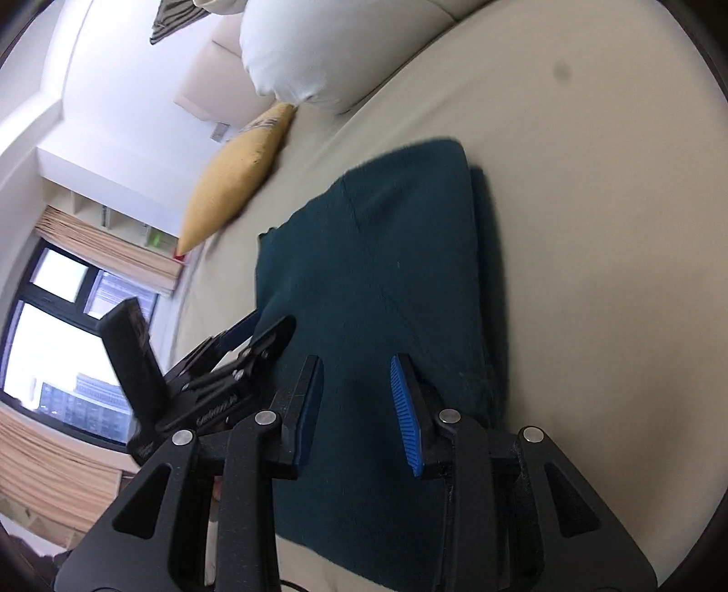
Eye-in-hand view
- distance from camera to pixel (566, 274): 12.5 centimetres
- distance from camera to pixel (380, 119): 31.4 centimetres
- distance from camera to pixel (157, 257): 238.6 centimetres
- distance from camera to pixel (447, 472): 6.7 centimetres
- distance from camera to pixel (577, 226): 12.5 centimetres
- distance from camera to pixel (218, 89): 133.0 centimetres
